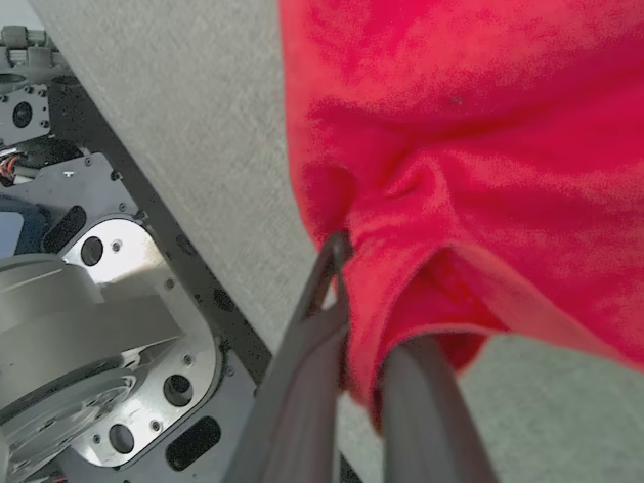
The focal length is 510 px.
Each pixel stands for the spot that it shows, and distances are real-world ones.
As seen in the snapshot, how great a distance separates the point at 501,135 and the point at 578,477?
9.0 centimetres

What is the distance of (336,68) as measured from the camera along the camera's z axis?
0.392 ft

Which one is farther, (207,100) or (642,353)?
(207,100)

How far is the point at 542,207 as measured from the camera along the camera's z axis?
105mm

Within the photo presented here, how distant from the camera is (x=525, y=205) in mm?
106

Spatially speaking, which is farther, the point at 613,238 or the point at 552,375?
the point at 552,375

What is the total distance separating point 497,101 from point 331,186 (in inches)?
1.69

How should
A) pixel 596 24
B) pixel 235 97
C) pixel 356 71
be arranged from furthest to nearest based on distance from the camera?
pixel 235 97
pixel 356 71
pixel 596 24

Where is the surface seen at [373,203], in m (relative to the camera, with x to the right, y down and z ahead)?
(0.012, -0.009, 0.114)

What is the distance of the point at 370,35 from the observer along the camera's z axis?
0.389ft

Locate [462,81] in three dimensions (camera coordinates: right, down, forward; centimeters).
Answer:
(3.1, -3.5, 10.7)

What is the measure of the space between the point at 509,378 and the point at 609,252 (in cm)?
4.6

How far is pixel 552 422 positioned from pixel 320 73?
0.352 feet

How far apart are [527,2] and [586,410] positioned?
0.330ft

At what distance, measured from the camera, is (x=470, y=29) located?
107 millimetres

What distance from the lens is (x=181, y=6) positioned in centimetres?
16.7

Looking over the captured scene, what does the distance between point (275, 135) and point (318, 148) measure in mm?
42

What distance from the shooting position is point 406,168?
114 millimetres

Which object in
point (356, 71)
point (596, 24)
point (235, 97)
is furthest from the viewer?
point (235, 97)

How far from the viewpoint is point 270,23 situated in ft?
0.500

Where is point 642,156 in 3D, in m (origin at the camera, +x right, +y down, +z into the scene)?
(0.067, -0.018, 0.099)

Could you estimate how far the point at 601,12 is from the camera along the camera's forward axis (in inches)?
3.85

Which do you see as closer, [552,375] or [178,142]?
[552,375]
